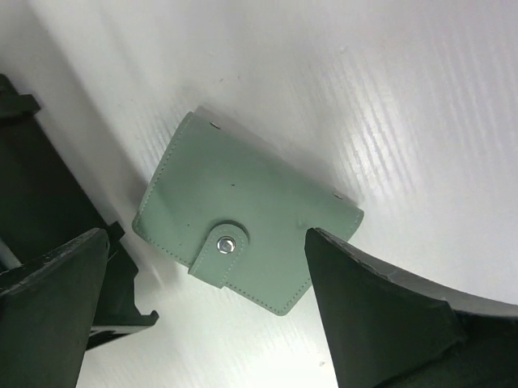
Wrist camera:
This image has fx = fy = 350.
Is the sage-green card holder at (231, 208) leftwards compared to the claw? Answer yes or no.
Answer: No.
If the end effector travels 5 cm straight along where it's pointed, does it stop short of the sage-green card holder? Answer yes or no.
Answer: No.
